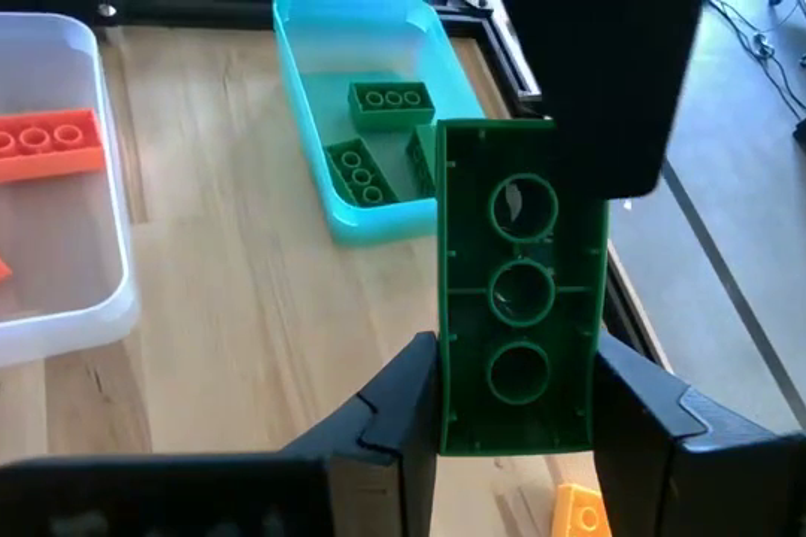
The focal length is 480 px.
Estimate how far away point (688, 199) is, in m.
2.000
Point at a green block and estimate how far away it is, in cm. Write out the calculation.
Location: (523, 231)
Opposite edges: (521, 120), (521, 454)
Apparent span = 454 - 120 = 334 px
Real span ≈ 6.3 cm
Distance from the camera = focal length * real span / apparent span = 480 * 6.3 / 334 = 9.1 cm
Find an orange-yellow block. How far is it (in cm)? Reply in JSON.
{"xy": [579, 507], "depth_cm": 30.1}
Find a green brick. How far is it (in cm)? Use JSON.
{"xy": [360, 184], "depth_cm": 34.7}
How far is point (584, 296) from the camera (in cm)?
9.3
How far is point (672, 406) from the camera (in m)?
0.070
